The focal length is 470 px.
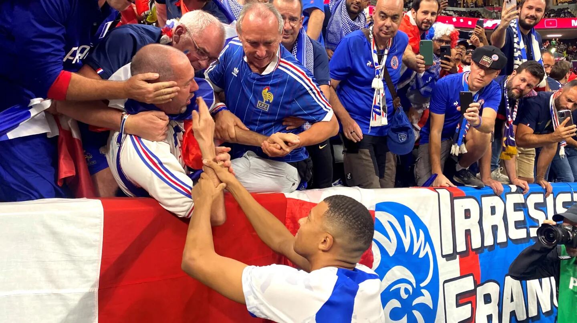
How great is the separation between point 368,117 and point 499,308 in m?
1.90

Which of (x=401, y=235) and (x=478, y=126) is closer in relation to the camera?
(x=401, y=235)

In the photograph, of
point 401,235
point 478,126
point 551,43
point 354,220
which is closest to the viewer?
point 354,220

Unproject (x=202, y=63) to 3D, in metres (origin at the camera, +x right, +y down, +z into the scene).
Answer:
(-0.45, -0.52, 2.51)

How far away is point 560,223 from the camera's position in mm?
3795

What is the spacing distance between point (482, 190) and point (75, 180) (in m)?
3.13

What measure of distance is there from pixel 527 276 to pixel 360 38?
2.24 metres

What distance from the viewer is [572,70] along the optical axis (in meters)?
10.1

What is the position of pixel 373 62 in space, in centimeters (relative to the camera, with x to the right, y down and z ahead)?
(69, -80, 385)

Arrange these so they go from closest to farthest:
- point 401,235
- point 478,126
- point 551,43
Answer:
point 401,235, point 478,126, point 551,43

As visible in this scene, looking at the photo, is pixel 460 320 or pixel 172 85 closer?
pixel 172 85

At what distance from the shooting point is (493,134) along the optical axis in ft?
14.8

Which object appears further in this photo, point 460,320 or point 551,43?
point 551,43

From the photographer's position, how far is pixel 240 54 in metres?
2.81

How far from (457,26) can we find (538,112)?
17.3 meters

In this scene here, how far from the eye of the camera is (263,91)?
2771 mm

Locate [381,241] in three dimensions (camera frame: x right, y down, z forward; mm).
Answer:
(633, 543, 3217)

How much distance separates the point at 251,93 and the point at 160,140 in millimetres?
739

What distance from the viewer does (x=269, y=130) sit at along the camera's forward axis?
2.88m

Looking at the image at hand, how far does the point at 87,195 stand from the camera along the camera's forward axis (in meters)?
2.41

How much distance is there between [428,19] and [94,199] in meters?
3.80

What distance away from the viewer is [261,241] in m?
2.61

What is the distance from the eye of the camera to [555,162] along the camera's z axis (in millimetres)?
6281
